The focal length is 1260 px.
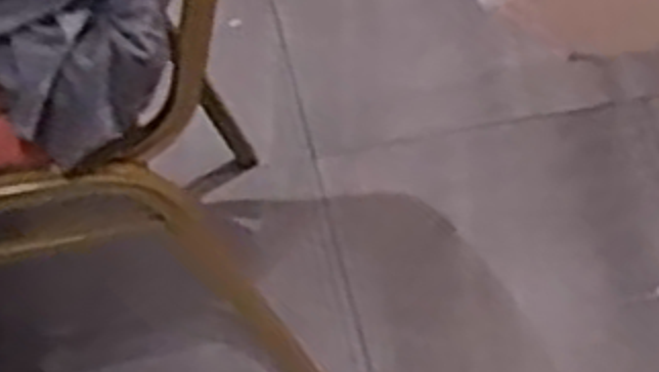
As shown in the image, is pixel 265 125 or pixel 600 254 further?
pixel 265 125

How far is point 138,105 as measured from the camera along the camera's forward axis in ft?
3.586

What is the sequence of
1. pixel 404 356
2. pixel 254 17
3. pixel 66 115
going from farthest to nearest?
pixel 254 17
pixel 404 356
pixel 66 115

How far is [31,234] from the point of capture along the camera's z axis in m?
1.160

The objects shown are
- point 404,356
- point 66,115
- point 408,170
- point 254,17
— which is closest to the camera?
point 66,115

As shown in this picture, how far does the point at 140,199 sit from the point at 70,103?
0.148m

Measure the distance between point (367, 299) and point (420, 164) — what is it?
0.267m

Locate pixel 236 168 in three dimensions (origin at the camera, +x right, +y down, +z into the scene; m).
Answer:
(-0.123, -0.024, 1.693)

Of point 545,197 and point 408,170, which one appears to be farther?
point 408,170

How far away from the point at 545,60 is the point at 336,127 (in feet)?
1.054

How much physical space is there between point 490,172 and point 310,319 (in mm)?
281

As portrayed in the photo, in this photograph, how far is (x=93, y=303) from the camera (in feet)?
4.994

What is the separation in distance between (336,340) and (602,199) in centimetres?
37.4

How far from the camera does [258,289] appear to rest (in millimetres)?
1444

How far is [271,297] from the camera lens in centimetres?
143.5

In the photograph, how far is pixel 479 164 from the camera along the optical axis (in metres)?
1.523

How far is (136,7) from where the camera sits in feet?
3.418

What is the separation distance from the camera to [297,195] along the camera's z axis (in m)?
1.646

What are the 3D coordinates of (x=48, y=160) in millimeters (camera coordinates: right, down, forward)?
(-240, -23, 1103)

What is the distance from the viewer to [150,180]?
46.75 inches

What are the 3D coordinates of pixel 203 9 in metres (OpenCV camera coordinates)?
(-0.107, -0.152, 1.084)

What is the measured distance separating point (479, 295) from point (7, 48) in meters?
0.640
